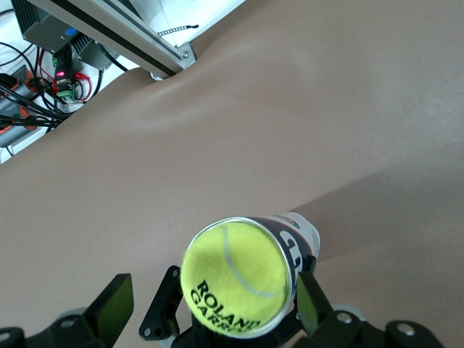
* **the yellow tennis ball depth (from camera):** 158 millimetres
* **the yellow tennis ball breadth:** 63 millimetres
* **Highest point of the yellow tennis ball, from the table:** 235 millimetres
